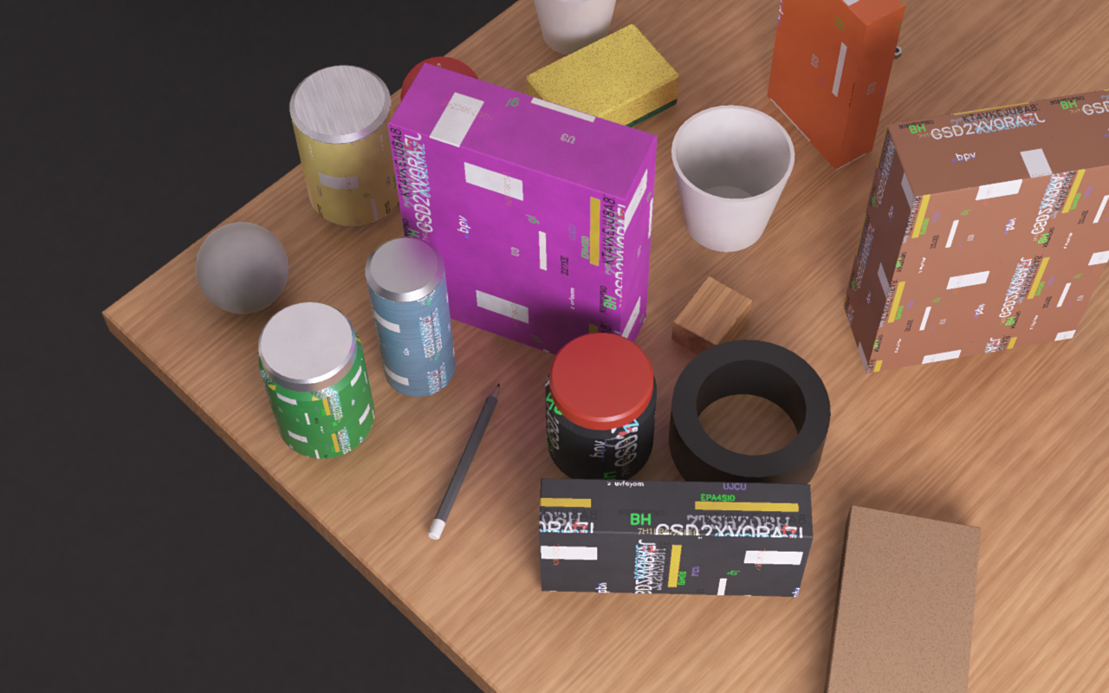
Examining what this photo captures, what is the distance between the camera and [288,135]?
7.631 feet

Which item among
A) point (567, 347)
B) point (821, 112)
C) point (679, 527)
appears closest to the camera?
point (679, 527)

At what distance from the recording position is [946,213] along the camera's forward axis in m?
1.089

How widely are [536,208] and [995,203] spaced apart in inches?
11.55

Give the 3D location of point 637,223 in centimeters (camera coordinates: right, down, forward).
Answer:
(5.5, -8.1, 112.6)

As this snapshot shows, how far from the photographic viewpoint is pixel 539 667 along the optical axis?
1.133m

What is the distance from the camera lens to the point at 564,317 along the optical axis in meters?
1.211

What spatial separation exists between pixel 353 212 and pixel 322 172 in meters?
0.049

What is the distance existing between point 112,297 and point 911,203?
1.367 meters

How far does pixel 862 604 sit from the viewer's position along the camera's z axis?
1123mm

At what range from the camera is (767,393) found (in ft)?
4.043

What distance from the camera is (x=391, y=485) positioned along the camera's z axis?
1.205 m

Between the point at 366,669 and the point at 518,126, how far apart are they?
0.982 metres

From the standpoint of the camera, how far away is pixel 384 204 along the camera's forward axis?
1313mm

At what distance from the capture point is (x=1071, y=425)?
1.224 metres

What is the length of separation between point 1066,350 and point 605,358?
1.182ft

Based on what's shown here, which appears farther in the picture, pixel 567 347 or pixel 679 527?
pixel 567 347

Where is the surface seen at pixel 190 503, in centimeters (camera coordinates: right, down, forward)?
(-43.3, 18.7, 203.2)

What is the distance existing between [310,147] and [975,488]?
53.5 centimetres

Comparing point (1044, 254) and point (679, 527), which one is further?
point (1044, 254)

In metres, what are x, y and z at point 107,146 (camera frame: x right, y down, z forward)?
(-0.608, -0.271, 2.320)

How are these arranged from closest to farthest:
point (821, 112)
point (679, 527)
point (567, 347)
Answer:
point (679, 527)
point (567, 347)
point (821, 112)

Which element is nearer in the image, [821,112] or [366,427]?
[366,427]
